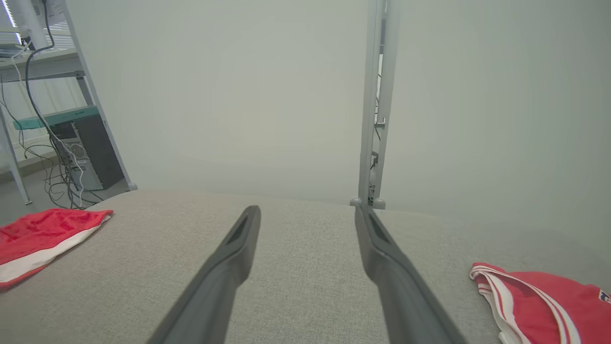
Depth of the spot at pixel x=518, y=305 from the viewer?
24.7 centimetres.

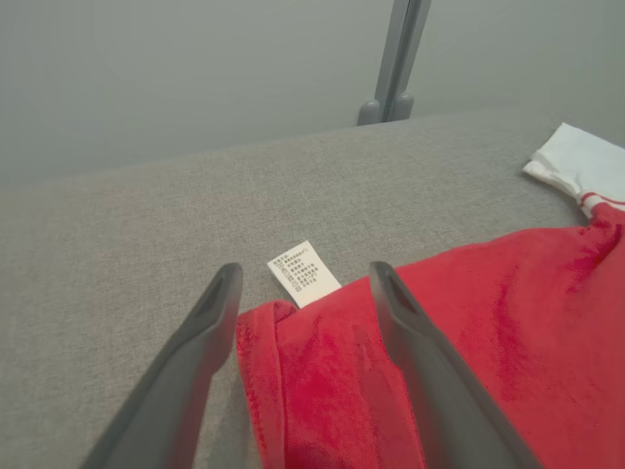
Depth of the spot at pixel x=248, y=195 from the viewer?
21.8 centimetres.

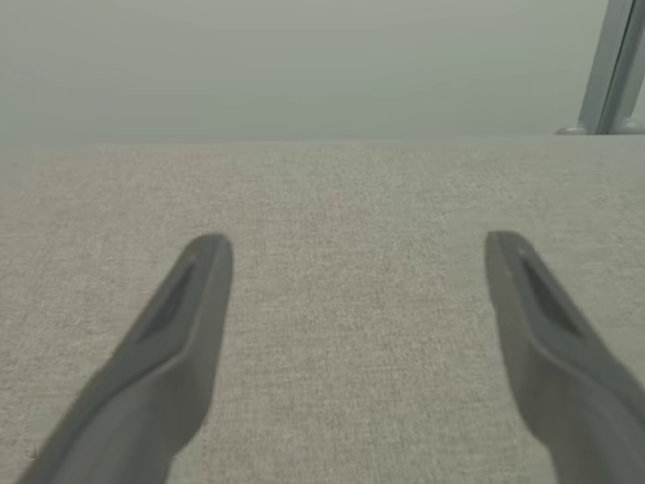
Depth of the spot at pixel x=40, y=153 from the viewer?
37.0 centimetres.

